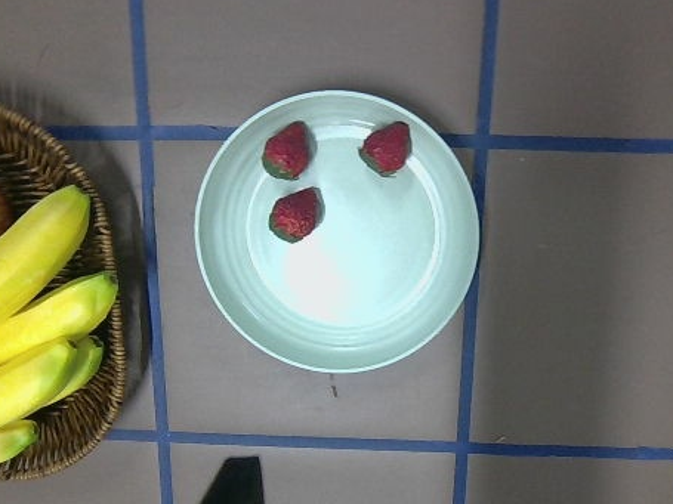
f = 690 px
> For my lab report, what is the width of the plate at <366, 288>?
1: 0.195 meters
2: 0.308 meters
1
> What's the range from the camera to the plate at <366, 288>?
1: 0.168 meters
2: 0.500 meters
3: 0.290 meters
2
